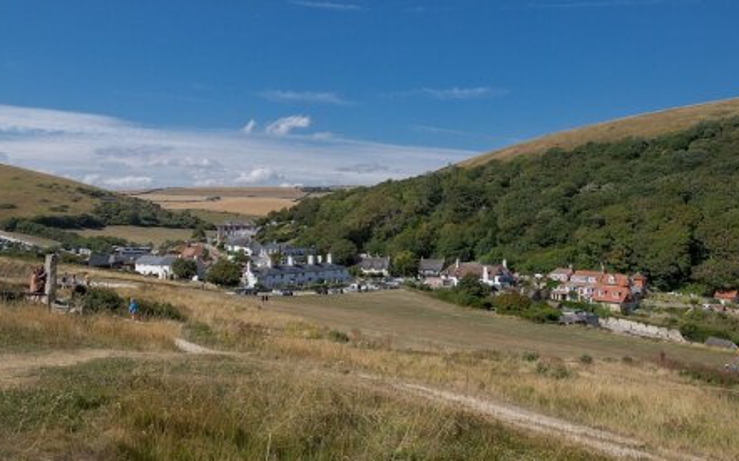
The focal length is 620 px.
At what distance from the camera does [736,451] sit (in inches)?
449

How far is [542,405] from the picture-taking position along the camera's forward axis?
15.2 m

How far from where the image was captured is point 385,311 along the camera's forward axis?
6560 centimetres

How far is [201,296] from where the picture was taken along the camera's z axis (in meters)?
53.0

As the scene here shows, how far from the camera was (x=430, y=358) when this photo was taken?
26241 millimetres

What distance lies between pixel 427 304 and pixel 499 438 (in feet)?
227

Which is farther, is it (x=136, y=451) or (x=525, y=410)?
(x=525, y=410)

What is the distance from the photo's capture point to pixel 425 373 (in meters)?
19.2

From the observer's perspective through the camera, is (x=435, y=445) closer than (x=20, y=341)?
Yes

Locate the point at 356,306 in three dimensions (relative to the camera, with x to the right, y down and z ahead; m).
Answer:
(-1.47, 8.26, 67.65)

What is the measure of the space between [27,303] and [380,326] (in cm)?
3459

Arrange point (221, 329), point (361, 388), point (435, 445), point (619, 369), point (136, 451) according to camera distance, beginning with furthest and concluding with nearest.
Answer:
1. point (619, 369)
2. point (221, 329)
3. point (361, 388)
4. point (435, 445)
5. point (136, 451)

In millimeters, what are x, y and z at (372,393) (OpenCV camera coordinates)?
(21, 2578, 9941)

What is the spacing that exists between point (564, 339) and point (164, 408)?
52659 millimetres

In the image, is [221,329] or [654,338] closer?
[221,329]

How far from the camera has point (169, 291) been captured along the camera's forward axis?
50458 mm

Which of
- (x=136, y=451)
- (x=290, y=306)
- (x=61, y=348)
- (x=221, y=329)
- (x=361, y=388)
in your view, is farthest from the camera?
(x=290, y=306)

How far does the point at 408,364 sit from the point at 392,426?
14292 millimetres

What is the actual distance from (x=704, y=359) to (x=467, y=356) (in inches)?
1110

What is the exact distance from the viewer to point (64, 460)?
201 inches

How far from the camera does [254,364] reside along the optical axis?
1329 cm

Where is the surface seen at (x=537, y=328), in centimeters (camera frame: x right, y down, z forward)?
(1652, 965, 6292)

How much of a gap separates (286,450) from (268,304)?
54092 mm
